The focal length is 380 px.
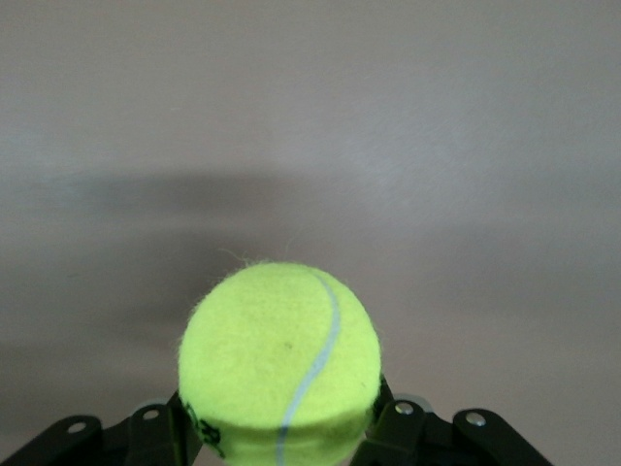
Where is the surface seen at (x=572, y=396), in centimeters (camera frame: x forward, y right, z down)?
(32.1, 22.5, 14.0)

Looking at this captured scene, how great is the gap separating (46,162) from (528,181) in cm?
37.2

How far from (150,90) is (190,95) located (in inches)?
1.16

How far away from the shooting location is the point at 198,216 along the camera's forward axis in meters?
0.29

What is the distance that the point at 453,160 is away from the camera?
0.29 meters

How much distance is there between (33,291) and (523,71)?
41.8 centimetres

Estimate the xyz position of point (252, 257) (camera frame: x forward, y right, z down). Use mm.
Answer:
(297, -47, 18)

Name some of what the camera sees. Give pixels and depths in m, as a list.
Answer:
- tennis ball [279,354]: 0.103 m

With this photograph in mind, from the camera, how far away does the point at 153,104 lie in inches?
10.95

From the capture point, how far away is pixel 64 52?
271 millimetres

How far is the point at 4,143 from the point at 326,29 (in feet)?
0.84

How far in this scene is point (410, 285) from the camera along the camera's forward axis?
0.995ft

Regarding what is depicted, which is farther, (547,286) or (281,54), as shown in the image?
(547,286)

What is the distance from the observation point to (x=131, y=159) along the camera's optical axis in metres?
0.28

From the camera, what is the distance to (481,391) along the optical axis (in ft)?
1.04

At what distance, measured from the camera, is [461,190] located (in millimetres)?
293

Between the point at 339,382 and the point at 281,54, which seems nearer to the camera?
the point at 339,382

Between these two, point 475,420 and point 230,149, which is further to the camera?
point 230,149
